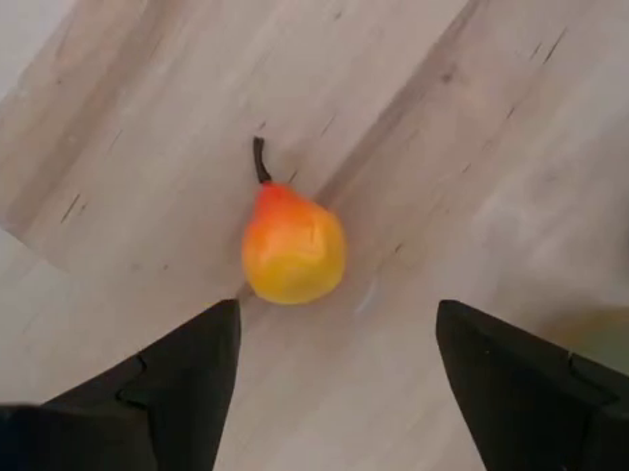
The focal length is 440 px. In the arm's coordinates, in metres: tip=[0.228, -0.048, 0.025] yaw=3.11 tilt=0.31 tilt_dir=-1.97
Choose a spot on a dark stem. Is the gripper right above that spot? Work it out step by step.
Dark stem: at (258, 161)
Going straight down, the gripper lands at: (319, 297)
Gap right in the image ~ -0.020 m
Gap up in the image ~ 0.044 m
Image right, in the arm's axes = (cos(yaw), sin(yaw)) = (cos(3.11), sin(3.11)) = (-1.000, 0.032)
Image up, in the arm's axes = (-sin(yaw), cos(yaw)) = (-0.032, -1.000)
Move = gap right * image right + gap up * image up = -0.020 * (-1.000, 0.032) + 0.044 * (-0.032, -1.000) = (0.019, -0.045) m
Target = tip + move = (0.228, -0.048) + (0.019, -0.045) = (0.247, -0.093) m
Distance to move = sqrt(0.019**2 + (-0.045)**2) = 0.049 m
Lined up (within 0.02 m)? 0.049 >= 0.02, so no
